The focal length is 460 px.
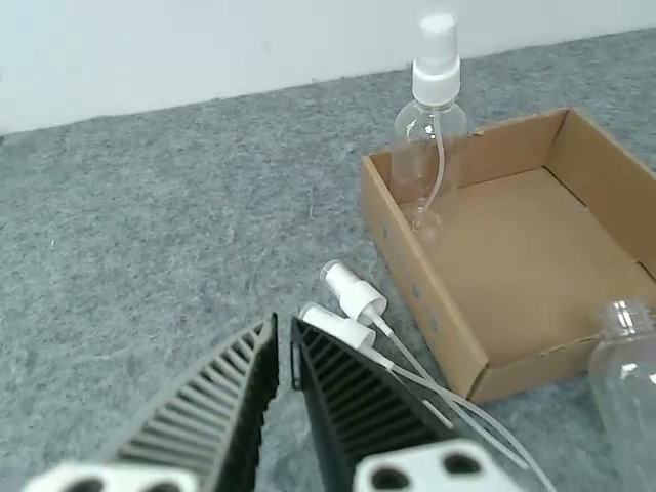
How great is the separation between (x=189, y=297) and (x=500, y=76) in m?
0.428

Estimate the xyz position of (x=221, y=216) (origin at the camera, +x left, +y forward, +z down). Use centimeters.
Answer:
(10.0, 43.7, -3.1)

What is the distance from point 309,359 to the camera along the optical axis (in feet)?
0.369

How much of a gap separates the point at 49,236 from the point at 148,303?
14.5 centimetres

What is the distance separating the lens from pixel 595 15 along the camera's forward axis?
1.788 feet

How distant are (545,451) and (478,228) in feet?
0.600

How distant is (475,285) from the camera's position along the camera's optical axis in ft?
1.192

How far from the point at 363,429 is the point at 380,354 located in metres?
0.237

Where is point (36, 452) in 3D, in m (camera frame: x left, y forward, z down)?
(0.198, 0.313, 0.138)

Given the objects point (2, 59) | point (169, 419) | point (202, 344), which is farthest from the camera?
point (2, 59)

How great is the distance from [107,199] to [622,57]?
0.592 m

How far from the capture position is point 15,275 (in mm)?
414

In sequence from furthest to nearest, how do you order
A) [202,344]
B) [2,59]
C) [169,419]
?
[2,59] → [202,344] → [169,419]

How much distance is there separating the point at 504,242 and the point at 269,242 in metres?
0.202

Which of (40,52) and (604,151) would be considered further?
(40,52)

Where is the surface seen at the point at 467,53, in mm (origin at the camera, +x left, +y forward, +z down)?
(-171, 564, -238)

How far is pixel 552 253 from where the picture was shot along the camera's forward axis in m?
0.374

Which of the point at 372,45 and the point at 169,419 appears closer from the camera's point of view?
the point at 169,419

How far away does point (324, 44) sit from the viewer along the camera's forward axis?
0.536 meters

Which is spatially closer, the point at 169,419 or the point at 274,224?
the point at 169,419

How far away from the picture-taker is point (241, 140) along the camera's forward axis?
511mm

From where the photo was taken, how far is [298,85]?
57.1cm

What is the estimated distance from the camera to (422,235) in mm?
383
